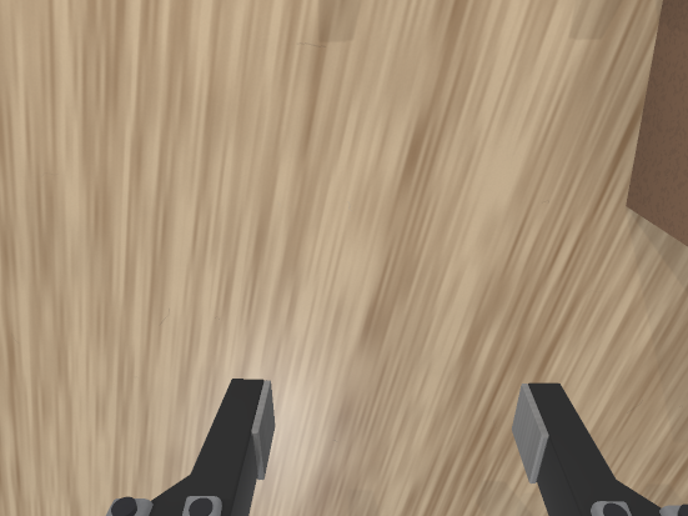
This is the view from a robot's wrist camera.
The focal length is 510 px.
### In this picture, how far from the camera is the spot at pixel 43,71?
[a] 12 centimetres [b] 19 centimetres
[b] 19 centimetres

### In this picture, how far from the camera is the spot at pixel 648,58?
[a] 9 centimetres [b] 39 centimetres [c] 18 centimetres [d] 4 centimetres
[c] 18 centimetres

### In this picture, how far from the camera is the spot at pixel 441,56?
[a] 19 centimetres [b] 36 centimetres [c] 10 centimetres [d] 70 centimetres
[a] 19 centimetres

### In this picture, how far from the camera is the spot at pixel 637,60?
[a] 19 centimetres [b] 9 centimetres [c] 5 centimetres
[a] 19 centimetres

